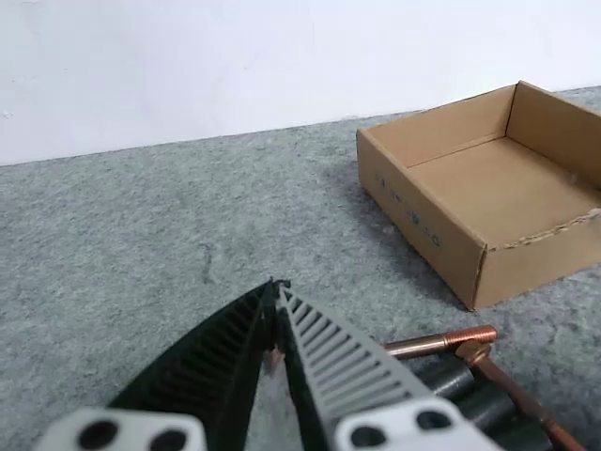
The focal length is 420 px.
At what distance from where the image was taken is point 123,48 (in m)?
0.382

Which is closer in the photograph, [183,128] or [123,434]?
[123,434]

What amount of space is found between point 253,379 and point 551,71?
45.4cm

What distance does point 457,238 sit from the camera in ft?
0.739

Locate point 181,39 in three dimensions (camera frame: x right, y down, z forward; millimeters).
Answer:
(-107, -166, 381)

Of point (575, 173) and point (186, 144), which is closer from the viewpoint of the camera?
point (575, 173)

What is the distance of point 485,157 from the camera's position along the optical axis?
0.352 m

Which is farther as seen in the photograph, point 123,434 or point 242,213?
point 242,213

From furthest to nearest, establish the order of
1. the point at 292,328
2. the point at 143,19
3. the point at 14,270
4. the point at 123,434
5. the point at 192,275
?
the point at 143,19
the point at 14,270
the point at 192,275
the point at 292,328
the point at 123,434

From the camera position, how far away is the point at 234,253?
11.78 inches

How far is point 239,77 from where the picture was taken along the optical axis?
0.405 meters

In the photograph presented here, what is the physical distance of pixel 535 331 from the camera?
225mm

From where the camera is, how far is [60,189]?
39.5 centimetres

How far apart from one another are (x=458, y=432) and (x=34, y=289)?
30.7 centimetres

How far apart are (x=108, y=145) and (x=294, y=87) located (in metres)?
0.200

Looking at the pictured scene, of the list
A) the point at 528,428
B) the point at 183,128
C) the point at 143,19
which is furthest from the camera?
the point at 183,128

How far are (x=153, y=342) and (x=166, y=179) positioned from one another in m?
0.179

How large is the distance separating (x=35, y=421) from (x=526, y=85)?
0.401 m

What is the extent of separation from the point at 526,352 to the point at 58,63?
43.2 centimetres

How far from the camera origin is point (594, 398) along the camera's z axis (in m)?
0.194

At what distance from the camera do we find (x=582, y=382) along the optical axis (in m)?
0.201

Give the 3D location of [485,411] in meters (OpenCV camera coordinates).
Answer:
(0.080, 0.080, 0.184)

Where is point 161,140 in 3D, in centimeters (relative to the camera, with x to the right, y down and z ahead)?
(-14.4, -8.9, 44.0)
